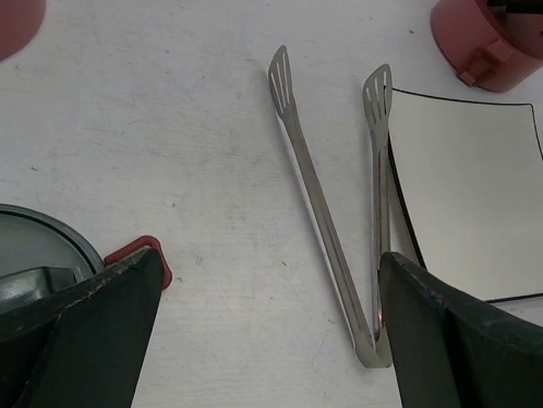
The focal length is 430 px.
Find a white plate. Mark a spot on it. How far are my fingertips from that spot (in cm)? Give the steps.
Where the fingertips would meet: pixel (268, 260), depth ≈ 14.9 cm
White plate: pixel (482, 211), depth ≈ 42.3 cm
Forward = object depth − fingertip depth = 42.3 − 14.9 = 27.4 cm
Right of the fingertips ≈ 20.2 cm
Down from the fingertips ≈ -1.8 cm
Distance = √(forward² + right² + down²) = √(27.4² + 20.2² + (-1.8)²) = 34.1 cm
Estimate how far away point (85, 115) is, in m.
0.31
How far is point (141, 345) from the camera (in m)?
0.13
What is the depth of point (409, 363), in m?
0.11
